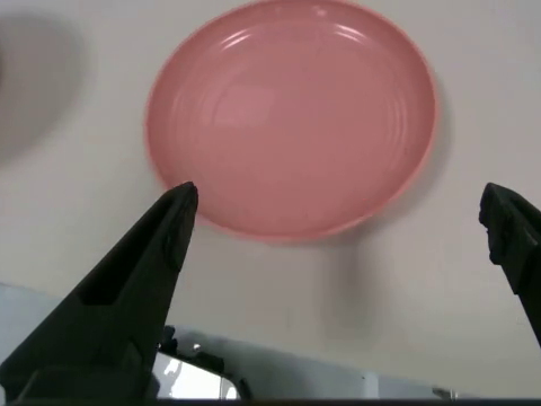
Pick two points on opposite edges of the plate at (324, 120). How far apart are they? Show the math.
Actual size ≈ 16.5 cm
Endpoints: (145, 120), (434, 120)
Apparent size = 434 - 145 = 289 px
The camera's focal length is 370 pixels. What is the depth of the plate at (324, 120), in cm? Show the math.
Depth = focal length * actual size / apparent size = 370 * 16.5 / 289 = 21.1 cm
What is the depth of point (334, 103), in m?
0.229
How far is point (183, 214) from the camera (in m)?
0.111
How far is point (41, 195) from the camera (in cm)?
22.4
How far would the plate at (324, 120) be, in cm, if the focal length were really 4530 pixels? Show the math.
Depth = focal length * actual size / apparent size = 4530 * 16.5 / 289 = 258.6 cm
